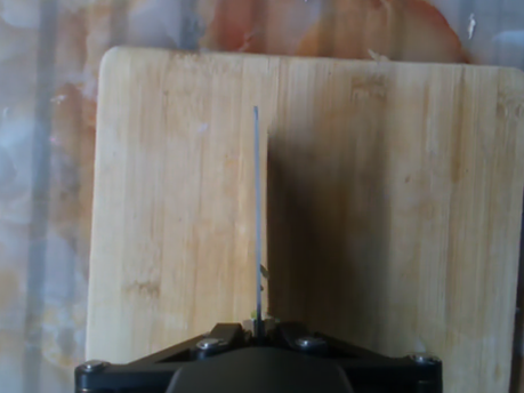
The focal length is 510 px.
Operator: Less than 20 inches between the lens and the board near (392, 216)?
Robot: Yep
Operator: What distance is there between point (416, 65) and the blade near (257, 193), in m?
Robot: 0.111
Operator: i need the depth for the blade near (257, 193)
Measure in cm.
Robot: 28.2
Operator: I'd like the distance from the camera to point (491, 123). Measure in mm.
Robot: 282
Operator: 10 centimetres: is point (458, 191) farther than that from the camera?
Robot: Yep
